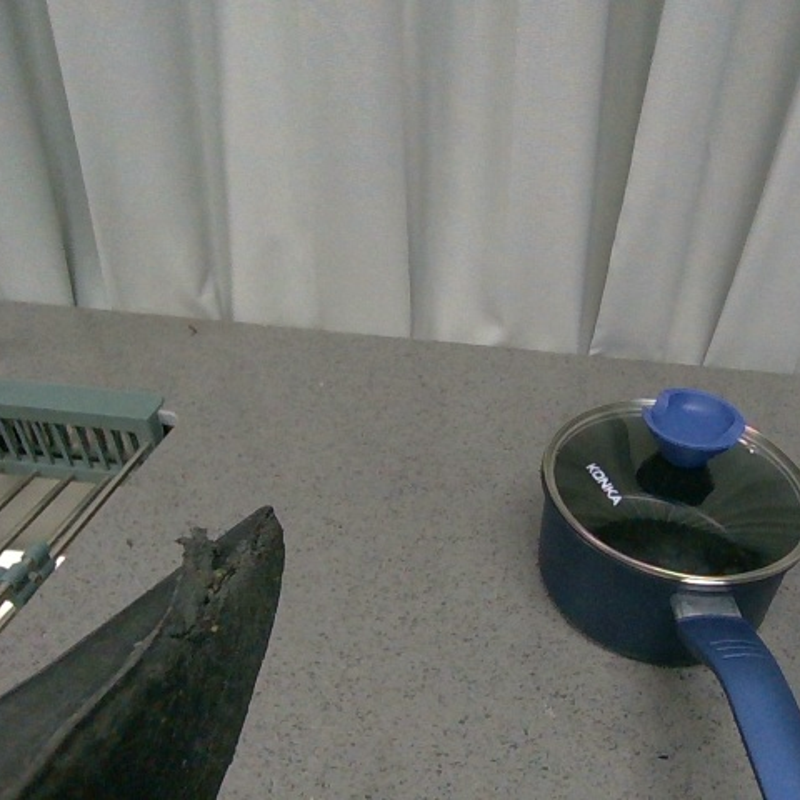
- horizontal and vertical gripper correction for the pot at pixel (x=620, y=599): right 6.1 centimetres, down 21.3 centimetres
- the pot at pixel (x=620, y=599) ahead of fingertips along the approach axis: 19.3 centimetres
